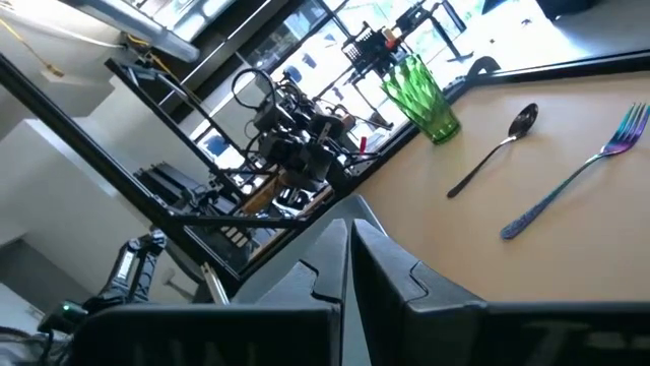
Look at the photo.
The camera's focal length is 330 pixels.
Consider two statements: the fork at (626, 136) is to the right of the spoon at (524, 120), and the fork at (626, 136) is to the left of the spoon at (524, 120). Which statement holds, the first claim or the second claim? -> the first claim
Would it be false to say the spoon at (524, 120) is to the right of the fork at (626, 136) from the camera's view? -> yes
